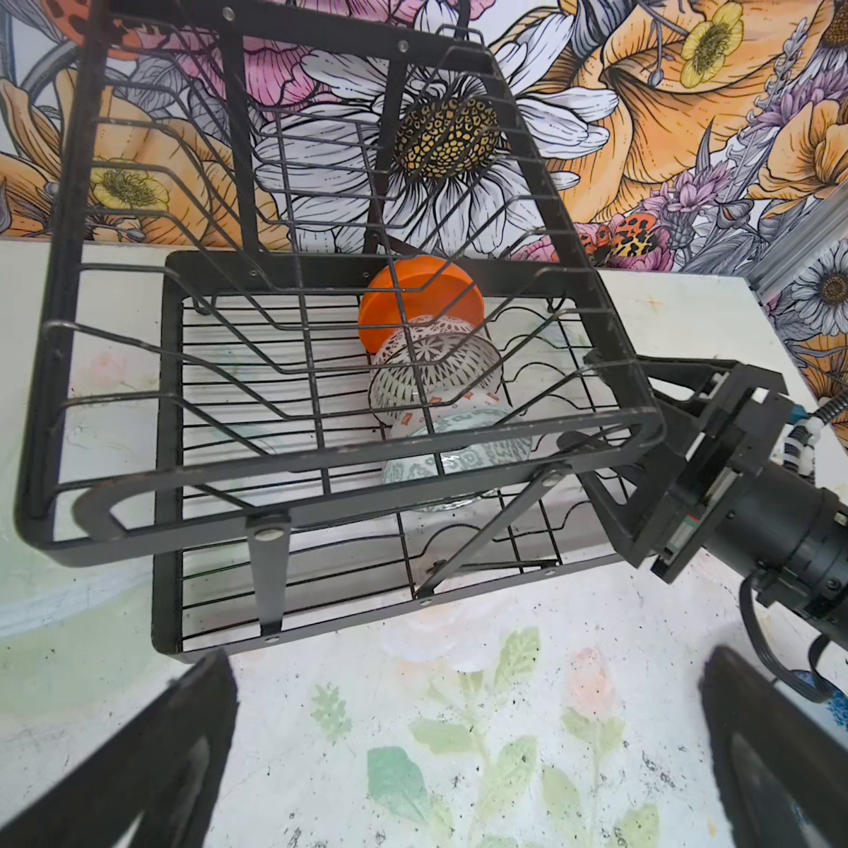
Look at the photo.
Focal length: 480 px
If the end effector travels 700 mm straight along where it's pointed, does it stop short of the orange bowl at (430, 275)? No.
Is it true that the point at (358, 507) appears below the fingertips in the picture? No.
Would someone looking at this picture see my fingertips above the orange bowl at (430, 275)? No.
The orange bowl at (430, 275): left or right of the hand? Left.
